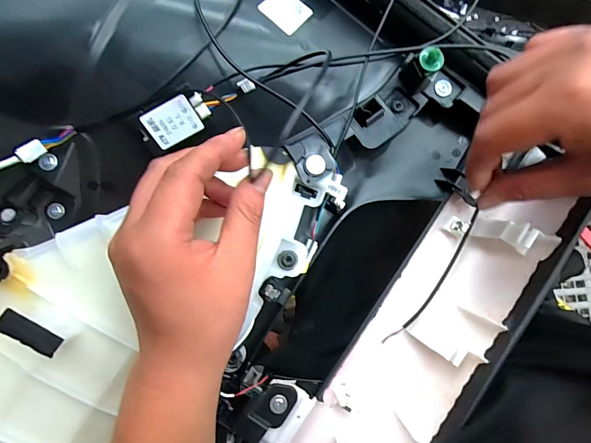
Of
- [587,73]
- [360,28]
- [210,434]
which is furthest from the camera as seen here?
[360,28]

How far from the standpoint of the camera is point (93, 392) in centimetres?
25.7

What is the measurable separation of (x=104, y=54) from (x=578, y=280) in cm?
96.0

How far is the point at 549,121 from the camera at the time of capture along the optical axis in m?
0.171

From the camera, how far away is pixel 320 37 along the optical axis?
0.302 m

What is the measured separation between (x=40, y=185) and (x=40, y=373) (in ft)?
0.477

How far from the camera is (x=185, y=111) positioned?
27.3 cm

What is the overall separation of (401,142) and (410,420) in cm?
22.2

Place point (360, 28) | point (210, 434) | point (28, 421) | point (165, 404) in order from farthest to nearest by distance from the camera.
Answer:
point (360, 28) → point (28, 421) → point (210, 434) → point (165, 404)

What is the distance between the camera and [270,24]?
0.295m

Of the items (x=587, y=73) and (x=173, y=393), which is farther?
(x=173, y=393)

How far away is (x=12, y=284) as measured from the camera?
242 millimetres

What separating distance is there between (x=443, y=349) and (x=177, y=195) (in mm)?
210

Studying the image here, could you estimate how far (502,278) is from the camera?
266 mm

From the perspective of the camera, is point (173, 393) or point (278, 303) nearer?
point (173, 393)

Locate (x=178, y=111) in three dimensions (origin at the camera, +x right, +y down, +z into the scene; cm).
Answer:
(-9.1, -8.6, 27.0)

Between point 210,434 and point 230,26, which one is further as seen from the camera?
point 230,26

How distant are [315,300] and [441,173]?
171 mm

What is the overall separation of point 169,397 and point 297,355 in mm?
201

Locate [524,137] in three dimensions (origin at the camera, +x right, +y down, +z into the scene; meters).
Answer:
(0.119, -0.044, 0.181)

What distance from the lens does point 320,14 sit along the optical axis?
1.005ft

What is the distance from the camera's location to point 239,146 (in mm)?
203

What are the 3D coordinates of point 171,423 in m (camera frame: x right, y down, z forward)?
(-0.067, 0.108, 0.186)
